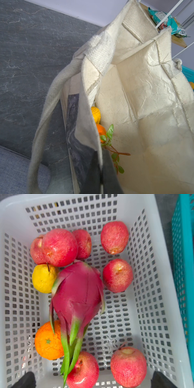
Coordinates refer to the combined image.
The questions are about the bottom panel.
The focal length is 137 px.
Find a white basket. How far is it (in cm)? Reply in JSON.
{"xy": [162, 310], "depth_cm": 20.3}
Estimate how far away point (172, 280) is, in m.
0.189
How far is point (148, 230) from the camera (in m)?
0.215
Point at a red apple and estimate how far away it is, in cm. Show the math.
Location: (83, 374)
Opposite edges: (73, 367), (97, 380)
Size in the image = √((97 − 73)² + (380 − 367)²) = 27 px
True size ≈ 4.2 cm
Depth = focal length × true size ÷ size in the image = 137 × 4.2 ÷ 27 = 21.3 cm
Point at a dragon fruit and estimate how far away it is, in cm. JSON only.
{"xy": [77, 293], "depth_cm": 21.0}
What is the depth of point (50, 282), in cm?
25.7
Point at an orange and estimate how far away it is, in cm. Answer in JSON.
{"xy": [48, 341], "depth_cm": 23.4}
